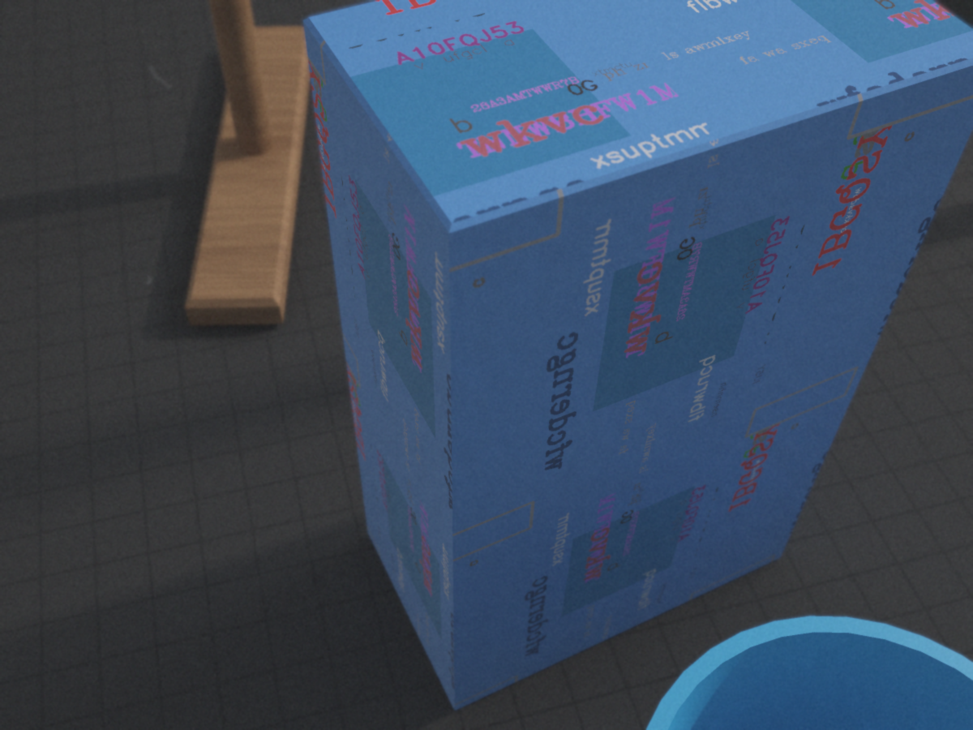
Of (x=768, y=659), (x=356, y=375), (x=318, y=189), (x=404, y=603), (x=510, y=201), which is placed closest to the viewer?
(x=510, y=201)

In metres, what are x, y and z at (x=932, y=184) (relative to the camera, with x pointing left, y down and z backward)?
(-0.080, -0.032, -0.190)

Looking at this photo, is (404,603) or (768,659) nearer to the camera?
(768,659)

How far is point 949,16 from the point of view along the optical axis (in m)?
0.18

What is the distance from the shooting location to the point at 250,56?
35.6 cm

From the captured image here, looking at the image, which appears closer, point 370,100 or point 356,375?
point 370,100

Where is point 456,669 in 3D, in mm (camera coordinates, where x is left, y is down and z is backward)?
(7, 71, -247)

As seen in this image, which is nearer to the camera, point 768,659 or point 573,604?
point 768,659

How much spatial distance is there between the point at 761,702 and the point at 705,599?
0.296 feet

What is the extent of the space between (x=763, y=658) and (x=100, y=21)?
0.40 m

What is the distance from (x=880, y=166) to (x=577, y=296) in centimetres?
5.8

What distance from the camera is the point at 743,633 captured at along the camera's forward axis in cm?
18.2

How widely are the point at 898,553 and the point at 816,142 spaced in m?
0.17

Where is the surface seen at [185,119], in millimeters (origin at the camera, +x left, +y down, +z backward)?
(119, -97, -418)

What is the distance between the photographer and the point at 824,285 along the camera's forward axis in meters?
0.20

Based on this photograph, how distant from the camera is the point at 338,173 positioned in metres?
0.19

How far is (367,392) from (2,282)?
19.1cm

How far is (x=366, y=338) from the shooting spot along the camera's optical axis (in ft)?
0.70

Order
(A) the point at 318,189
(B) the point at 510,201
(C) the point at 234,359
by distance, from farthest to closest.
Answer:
1. (A) the point at 318,189
2. (C) the point at 234,359
3. (B) the point at 510,201

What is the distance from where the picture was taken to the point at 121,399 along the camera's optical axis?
32.7 centimetres

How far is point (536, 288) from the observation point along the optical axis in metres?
0.16

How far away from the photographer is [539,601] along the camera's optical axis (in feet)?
0.79

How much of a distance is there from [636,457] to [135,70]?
1.045 feet
